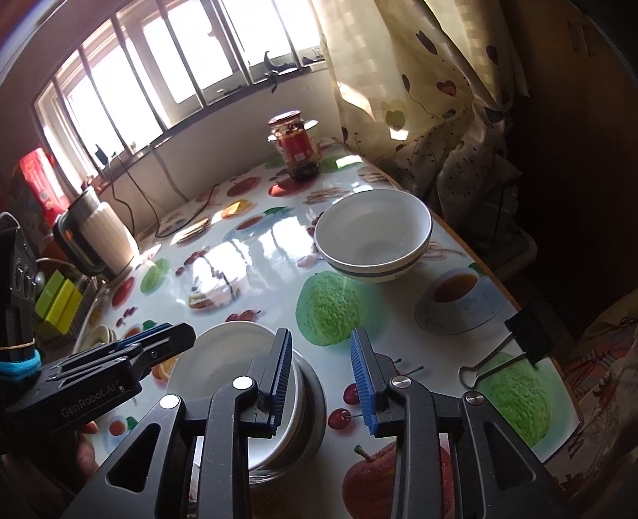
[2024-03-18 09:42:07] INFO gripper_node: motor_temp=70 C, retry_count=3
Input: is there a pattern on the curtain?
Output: yes, it has hearts on it
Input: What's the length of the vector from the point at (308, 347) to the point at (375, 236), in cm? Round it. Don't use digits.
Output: Thirteen centimetres.
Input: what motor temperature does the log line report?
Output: the motor temperature is 70 c.
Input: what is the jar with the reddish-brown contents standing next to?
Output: the window and the curtain
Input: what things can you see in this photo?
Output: there's a kettle, some white bowls, a jar, a sponge, a black-handled utensil, a curtain, a barred window and a table with a fruit-patterned cover.
